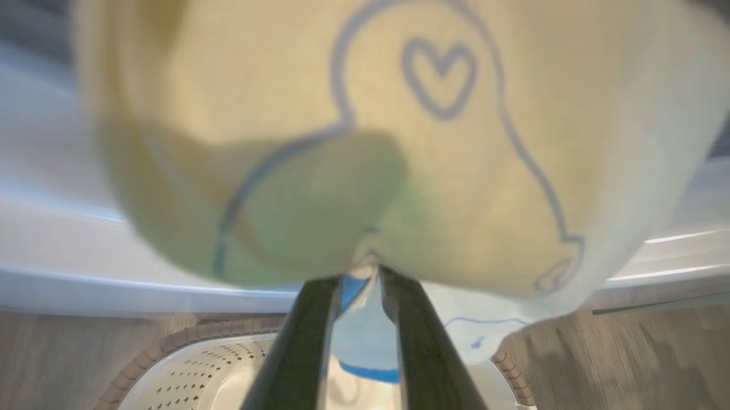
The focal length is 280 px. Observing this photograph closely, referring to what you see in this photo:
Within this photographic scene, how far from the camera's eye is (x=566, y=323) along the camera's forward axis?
42.2 cm

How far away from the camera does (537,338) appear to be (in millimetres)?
396

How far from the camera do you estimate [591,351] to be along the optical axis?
409 mm

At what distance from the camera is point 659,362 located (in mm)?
432

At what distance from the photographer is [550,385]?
14.45 inches

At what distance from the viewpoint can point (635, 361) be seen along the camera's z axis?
0.42 metres

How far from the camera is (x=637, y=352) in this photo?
0.43 m

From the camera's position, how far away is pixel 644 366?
420 millimetres

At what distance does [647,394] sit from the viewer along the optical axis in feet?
1.31
